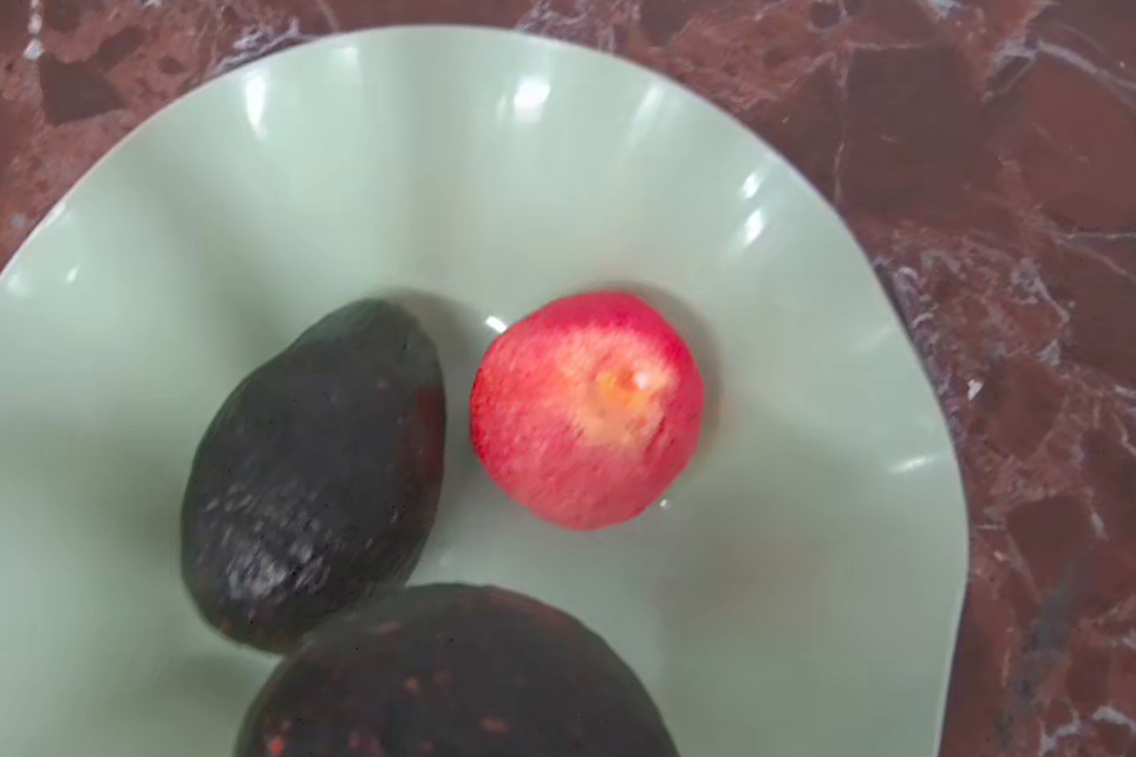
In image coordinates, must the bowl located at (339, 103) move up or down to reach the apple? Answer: Down
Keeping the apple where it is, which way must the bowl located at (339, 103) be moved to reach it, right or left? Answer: Right
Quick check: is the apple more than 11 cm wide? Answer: No
